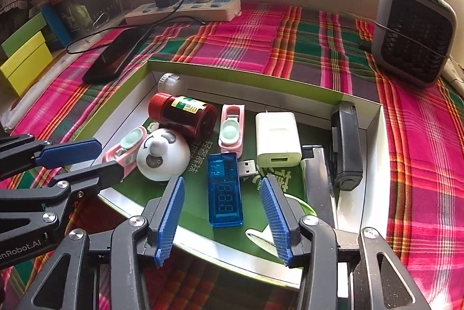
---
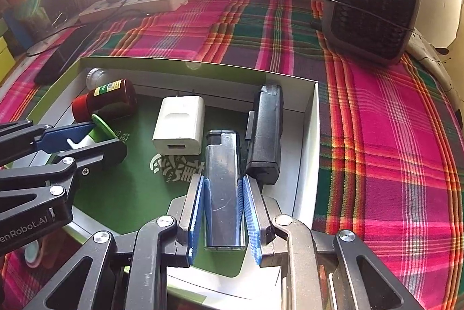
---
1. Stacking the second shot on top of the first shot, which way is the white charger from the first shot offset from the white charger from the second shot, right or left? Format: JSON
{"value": "right"}
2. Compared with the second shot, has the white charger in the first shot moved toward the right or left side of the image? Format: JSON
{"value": "right"}
